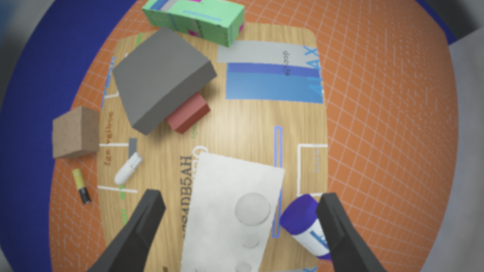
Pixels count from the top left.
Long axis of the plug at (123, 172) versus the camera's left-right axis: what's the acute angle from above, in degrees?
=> Approximately 43 deg.
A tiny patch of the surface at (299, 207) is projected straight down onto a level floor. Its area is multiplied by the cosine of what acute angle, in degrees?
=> Approximately 90 deg.
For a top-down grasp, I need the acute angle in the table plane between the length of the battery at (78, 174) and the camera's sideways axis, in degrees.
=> Approximately 64 deg.
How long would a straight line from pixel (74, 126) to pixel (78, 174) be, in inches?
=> Approximately 2.7 in.
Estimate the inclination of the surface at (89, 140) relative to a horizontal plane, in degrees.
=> Approximately 90 deg.
